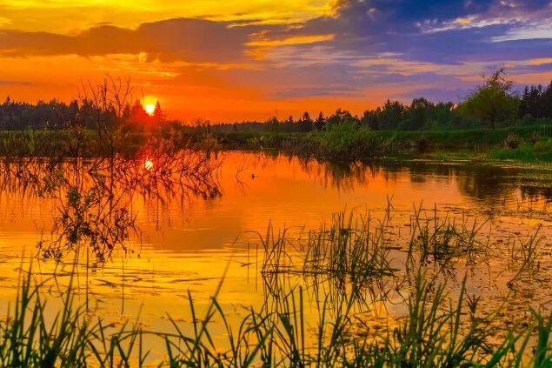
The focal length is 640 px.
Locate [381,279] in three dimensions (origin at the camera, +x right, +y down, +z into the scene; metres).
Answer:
(1.27, 1.16, 7.87)

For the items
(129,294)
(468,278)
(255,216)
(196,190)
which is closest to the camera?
(129,294)

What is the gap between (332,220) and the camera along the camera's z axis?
12361 millimetres

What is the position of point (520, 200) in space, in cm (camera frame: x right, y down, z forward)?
(608, 41, 1624)

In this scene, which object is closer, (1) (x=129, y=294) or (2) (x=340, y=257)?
(1) (x=129, y=294)

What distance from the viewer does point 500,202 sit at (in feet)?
52.5

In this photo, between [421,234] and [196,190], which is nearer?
[421,234]

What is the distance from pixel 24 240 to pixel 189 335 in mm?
5496

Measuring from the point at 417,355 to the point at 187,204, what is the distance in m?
12.1

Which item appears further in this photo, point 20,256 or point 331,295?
point 20,256

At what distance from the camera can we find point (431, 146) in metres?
58.8

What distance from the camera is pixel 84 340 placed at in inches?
127

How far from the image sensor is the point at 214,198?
661 inches

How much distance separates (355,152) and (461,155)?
7850 millimetres

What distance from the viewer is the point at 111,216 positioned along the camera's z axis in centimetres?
1291

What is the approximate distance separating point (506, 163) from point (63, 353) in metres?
32.4

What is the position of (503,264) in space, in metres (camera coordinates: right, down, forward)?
(3.06, 1.08, 8.77)

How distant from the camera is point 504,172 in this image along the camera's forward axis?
26.7 m

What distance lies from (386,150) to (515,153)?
12.8 m

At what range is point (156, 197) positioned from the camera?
16.5 m

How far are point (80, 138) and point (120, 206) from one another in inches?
337

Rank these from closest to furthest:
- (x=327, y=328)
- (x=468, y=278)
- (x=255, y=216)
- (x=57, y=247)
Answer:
(x=327, y=328) → (x=468, y=278) → (x=57, y=247) → (x=255, y=216)

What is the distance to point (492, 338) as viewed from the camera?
5.63 meters
